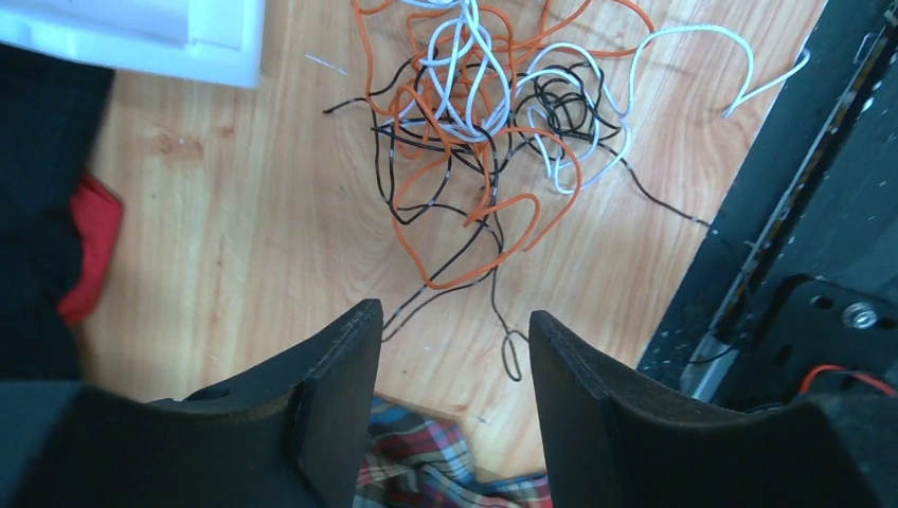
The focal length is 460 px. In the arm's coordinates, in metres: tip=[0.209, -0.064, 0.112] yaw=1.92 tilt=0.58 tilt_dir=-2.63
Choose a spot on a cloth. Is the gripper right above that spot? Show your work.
Cloth: pixel (94, 203)
Going straight down, the gripper lands at: (478, 236)
Gap right in the picture ≈ -0.211 m
Gap up in the picture ≈ 0.014 m
Picture right, in the arm's axes = (cos(yaw), sin(yaw)) = (cos(1.92), sin(1.92)) = (-0.342, 0.940)
Picture up, in the arm's axes = (-sin(yaw), cos(yaw)) = (-0.940, -0.342)
Move = gap right × picture right + gap up × picture up = -0.211 × (-0.342, 0.940) + 0.014 × (-0.940, -0.342) = (0.059, -0.203) m
Target = tip + move = (0.209, -0.064) + (0.059, -0.203) = (0.268, -0.267) m
Distance to move = √(0.059² + (-0.203)²) = 0.211 m
Lined up (within 0.02 m)? 0.211 ≥ 0.02, so no
